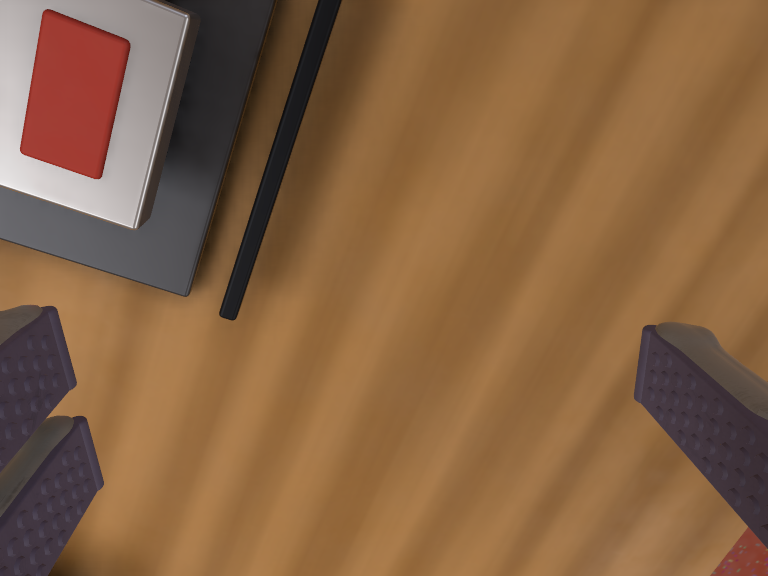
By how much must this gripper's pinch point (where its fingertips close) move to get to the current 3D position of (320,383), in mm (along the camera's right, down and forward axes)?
(-29, 29, 179)

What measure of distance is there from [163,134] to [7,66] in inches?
2.06

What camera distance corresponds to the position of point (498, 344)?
1.009 ft

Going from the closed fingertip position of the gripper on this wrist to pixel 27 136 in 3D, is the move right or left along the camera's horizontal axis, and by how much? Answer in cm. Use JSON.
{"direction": "left", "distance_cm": 11.8}

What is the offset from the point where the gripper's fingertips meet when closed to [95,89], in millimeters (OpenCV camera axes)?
(-93, -87, 71)

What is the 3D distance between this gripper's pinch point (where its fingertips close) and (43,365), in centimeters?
6.3

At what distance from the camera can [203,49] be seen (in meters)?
0.237

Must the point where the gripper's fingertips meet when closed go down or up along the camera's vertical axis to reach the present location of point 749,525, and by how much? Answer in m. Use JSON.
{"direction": "down", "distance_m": 0.019}

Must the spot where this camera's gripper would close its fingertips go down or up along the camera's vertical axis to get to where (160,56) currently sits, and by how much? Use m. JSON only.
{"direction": "up", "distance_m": 0.097}

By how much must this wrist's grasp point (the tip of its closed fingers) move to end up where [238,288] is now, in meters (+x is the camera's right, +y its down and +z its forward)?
(-0.058, -0.020, 0.127)

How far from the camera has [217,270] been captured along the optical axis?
0.283 metres

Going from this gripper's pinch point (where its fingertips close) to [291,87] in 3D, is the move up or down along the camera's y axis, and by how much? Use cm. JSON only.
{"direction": "up", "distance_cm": 9.6}

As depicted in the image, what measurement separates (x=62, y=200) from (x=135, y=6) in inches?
2.89

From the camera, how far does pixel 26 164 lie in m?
0.212

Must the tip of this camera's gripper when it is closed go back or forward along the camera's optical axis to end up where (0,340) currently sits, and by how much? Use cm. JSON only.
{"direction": "back", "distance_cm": 2.6}

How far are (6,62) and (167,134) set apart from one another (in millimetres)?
54

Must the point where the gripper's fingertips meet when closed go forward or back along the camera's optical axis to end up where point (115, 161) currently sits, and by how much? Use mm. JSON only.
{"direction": "forward", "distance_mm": 83}

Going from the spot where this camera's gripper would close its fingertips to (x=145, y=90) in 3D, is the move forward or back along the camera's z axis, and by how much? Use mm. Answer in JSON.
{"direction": "forward", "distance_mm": 74}

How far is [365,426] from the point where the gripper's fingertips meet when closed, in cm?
19.9

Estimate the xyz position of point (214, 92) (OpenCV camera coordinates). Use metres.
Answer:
(-0.069, -0.079, 0.244)
